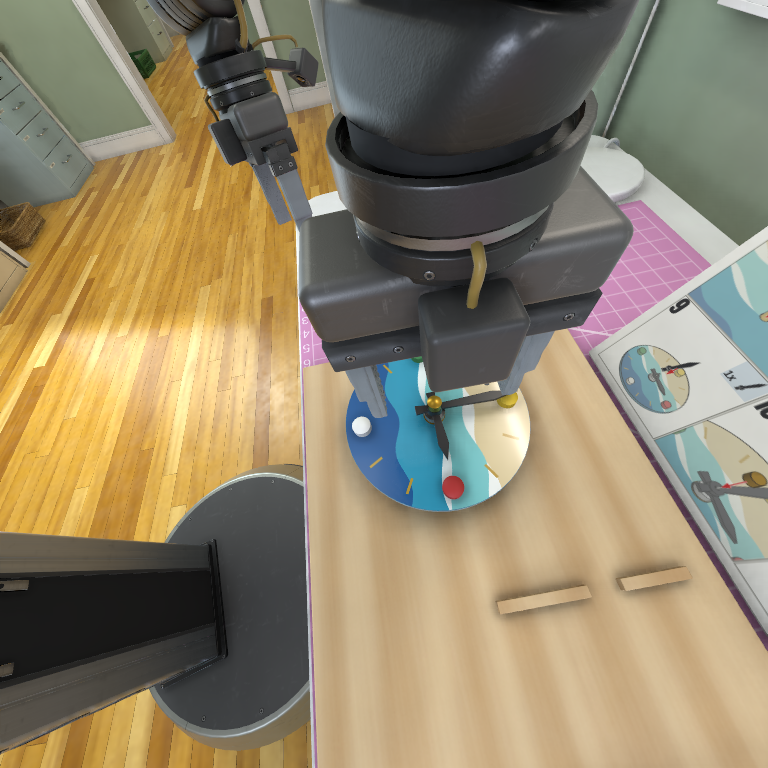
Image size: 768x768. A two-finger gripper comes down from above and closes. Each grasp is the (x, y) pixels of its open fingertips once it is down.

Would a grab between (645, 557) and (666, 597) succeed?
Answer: Yes

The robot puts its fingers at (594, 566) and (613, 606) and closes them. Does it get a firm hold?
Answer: No

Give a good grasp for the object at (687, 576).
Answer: [[629, 539], [672, 621]]

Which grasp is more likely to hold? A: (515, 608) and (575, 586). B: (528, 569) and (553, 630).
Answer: B

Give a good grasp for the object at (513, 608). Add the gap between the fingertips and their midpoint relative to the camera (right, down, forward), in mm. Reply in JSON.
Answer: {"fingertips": [[532, 575], [549, 623]], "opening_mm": 31, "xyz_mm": [122, 167, 241]}

